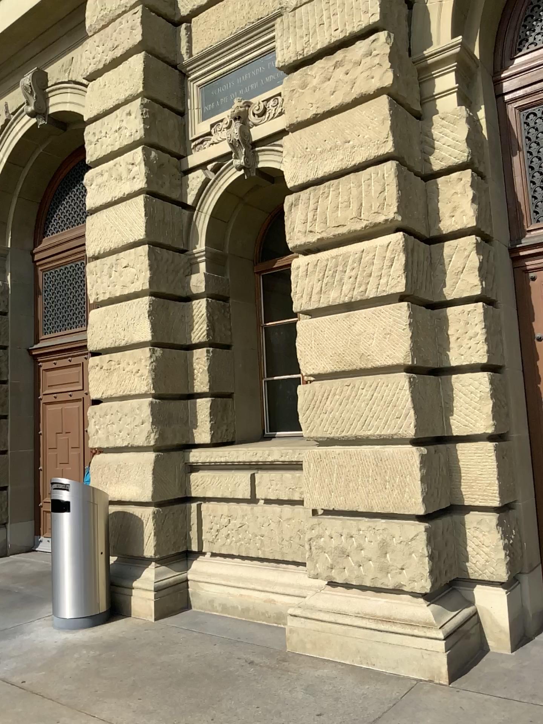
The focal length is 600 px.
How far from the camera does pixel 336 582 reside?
4.40 metres

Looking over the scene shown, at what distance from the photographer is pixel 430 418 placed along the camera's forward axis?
4.38 metres

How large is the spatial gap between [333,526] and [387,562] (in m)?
0.45

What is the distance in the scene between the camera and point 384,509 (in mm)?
4223

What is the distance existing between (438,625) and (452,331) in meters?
2.01

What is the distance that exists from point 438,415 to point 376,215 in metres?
1.53

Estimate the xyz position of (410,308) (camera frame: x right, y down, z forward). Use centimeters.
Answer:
(103, -34, 445)

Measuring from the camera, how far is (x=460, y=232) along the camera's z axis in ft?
14.8

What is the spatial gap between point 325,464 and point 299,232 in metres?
1.76

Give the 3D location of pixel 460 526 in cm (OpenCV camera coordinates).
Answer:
(139, 126, 440)

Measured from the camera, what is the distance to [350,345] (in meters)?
4.41

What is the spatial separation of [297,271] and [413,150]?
49.2 inches

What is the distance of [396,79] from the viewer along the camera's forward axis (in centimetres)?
443

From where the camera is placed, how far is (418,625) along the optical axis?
384 centimetres

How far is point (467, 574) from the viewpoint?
4414 mm

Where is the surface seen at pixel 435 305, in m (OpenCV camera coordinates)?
(1.22, -0.36, 4.45)

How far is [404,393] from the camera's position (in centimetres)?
428
